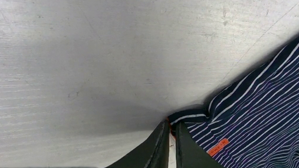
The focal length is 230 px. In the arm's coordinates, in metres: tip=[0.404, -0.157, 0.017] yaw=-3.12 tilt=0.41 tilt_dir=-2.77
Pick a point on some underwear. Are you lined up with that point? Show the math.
Underwear: pixel (289, 96)
Going straight down, the gripper lands at: (173, 124)
Offset right in the image ≈ 0.094 m
Offset up in the image ≈ -0.007 m, ignoring height (the point only appears above the landing spot because of the viewpoint)
Image right, in the arm's axes = (cos(yaw), sin(yaw)) = (cos(-3.12), sin(-3.12)) = (-1.000, -0.022)
Image up, in the arm's axes = (-sin(yaw), cos(yaw)) = (0.022, -1.000)
Move = offset right × image right + offset up × image up = 0.094 × (-1.000, -0.022) + (-0.007) × (0.022, -1.000) = (-0.094, 0.005) m
New position = tip + move = (0.404, -0.157) + (-0.094, 0.005) = (0.310, -0.152) m
Length of the move = √((-0.094)² + 0.005²) = 0.094 m
Lined up (within 0.02 m)? 0.094 ≥ 0.02, so no
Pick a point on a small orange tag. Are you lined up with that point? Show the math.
Small orange tag: pixel (218, 147)
Going straight down, the gripper lands at: (173, 124)
Offset right in the image ≈ 0.035 m
Offset up in the image ≈ -0.041 m
Image right, in the arm's axes = (cos(yaw), sin(yaw)) = (cos(-3.12), sin(-3.12)) = (-1.000, -0.022)
Image up, in the arm's axes = (-sin(yaw), cos(yaw)) = (0.022, -1.000)
Move = offset right × image right + offset up × image up = 0.035 × (-1.000, -0.022) + (-0.041) × (0.022, -1.000) = (-0.036, 0.040) m
New position = tip + move = (0.404, -0.157) + (-0.036, 0.040) = (0.368, -0.117) m
Length of the move = √((-0.036)² + 0.040²) = 0.054 m
Lined up (within 0.02 m)? 0.054 ≥ 0.02, so no
